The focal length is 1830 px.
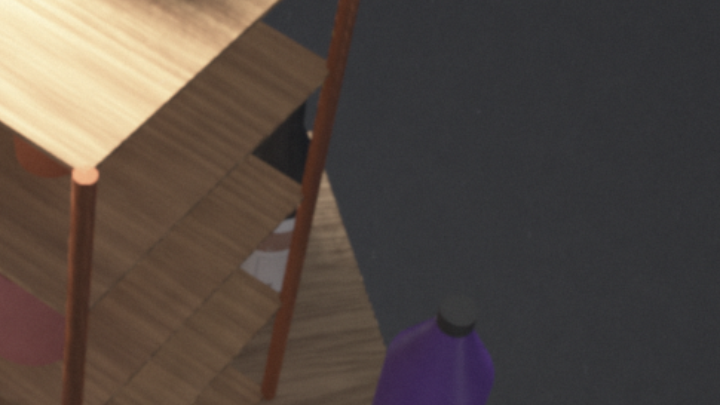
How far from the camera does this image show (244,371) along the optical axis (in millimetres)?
1697

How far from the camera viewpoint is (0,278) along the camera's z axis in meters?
1.247

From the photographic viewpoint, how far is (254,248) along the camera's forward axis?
141.5 centimetres

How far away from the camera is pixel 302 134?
5.180 feet

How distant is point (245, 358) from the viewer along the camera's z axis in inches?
67.20

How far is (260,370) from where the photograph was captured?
170.1 centimetres
